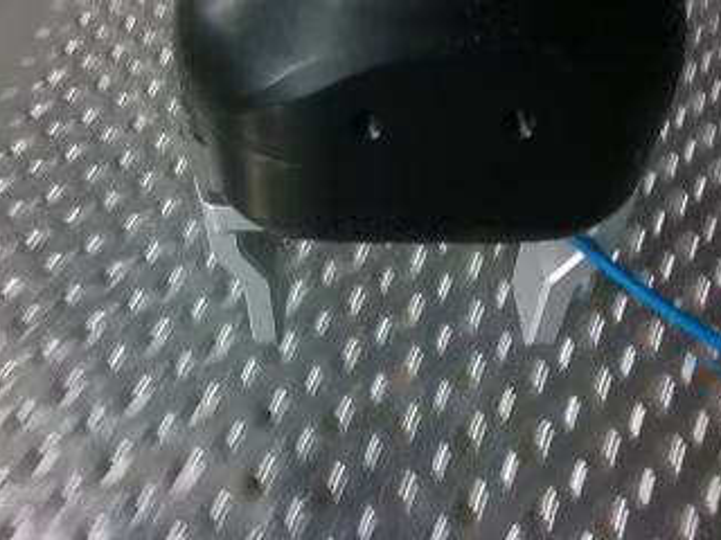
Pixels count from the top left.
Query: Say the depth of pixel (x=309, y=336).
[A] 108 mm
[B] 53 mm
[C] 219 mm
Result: [C] 219 mm
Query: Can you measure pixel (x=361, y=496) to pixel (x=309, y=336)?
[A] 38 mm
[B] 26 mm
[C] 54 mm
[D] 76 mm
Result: [C] 54 mm
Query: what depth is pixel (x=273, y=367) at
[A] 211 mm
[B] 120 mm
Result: [A] 211 mm
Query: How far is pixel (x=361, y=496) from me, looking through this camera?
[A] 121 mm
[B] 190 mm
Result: [B] 190 mm
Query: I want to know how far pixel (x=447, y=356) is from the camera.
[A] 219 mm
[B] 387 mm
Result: [A] 219 mm
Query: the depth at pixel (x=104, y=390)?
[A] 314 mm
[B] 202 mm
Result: [B] 202 mm
